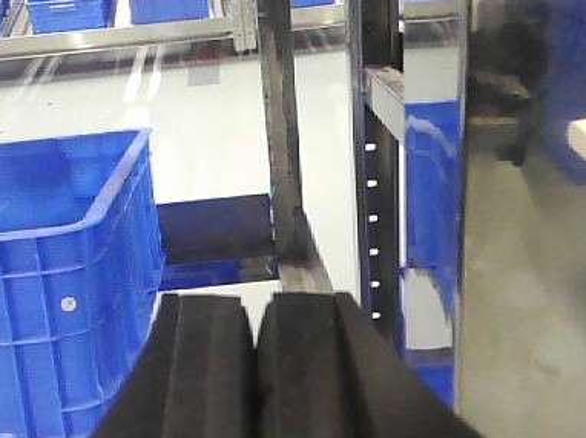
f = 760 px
depth reading for the spot at pixel (118, 247): 57 cm
depth reading for the spot at pixel (387, 51): 85 cm
depth reading for the spot at pixel (365, 3): 83 cm
